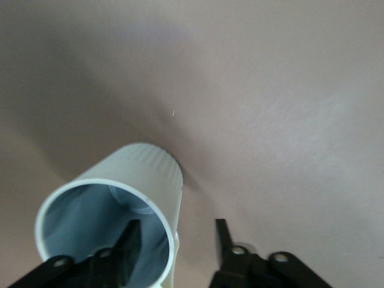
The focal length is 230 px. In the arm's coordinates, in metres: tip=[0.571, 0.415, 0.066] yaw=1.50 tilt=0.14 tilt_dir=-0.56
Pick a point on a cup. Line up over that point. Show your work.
Cup: at (129, 186)
Going straight down, the gripper lands at: (178, 229)
Error right in the image ≈ -0.025 m
Error up in the image ≈ 0.041 m
Image right, in the arm's axes = (cos(yaw), sin(yaw)) = (cos(1.50), sin(1.50)) = (0.071, 0.997)
Image up, in the arm's axes = (-sin(yaw), cos(yaw)) = (-0.997, 0.071)
Move = error right × image right + error up × image up = -0.025 × (0.071, 0.997) + 0.041 × (-0.997, 0.071) = (-0.043, -0.022) m
New position = tip + move = (0.571, 0.415) + (-0.043, -0.022) = (0.528, 0.393) m
Length of the move = √((-0.043)² + (-0.022)²) = 0.048 m
Lined up before moving (within 0.02 m)? 0.048 ≥ 0.02, so no
